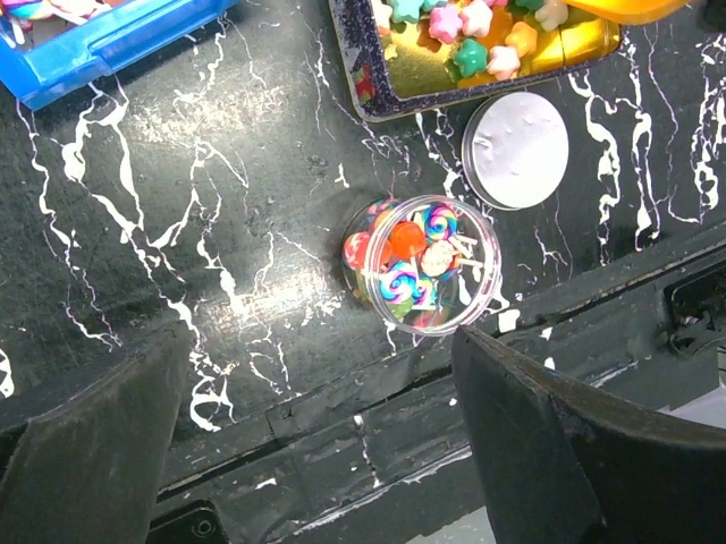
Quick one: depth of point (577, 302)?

0.418 m

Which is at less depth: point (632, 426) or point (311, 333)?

Point (632, 426)

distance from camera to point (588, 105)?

0.390 m

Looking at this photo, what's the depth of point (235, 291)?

0.306 m

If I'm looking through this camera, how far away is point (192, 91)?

0.282 m

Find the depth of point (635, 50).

0.401 m

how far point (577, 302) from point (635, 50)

0.204 m

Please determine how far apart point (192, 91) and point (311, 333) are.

0.169 m

